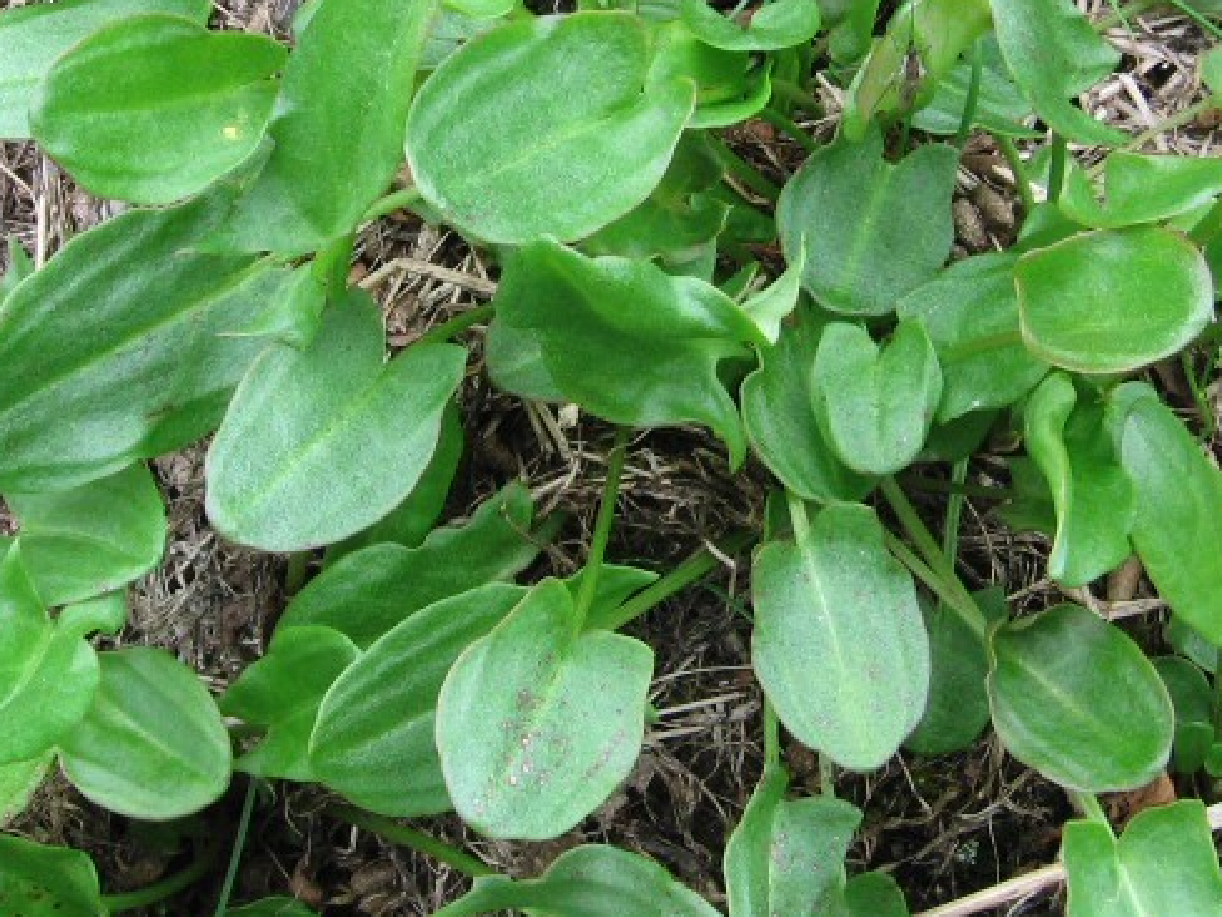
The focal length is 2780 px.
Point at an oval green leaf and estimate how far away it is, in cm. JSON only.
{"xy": [544, 129], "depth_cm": 37.8}
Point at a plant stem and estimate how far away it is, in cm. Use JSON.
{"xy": [411, 840], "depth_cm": 42.0}
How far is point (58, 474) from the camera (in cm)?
39.8
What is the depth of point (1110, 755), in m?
0.389
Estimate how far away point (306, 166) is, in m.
0.380
